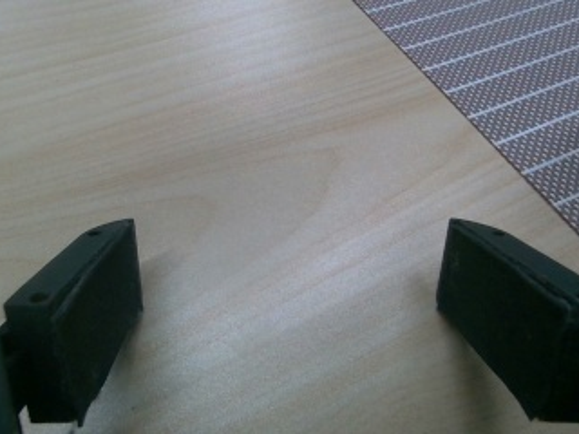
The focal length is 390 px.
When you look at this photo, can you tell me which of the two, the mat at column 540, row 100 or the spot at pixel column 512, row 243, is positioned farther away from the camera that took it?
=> the mat at column 540, row 100
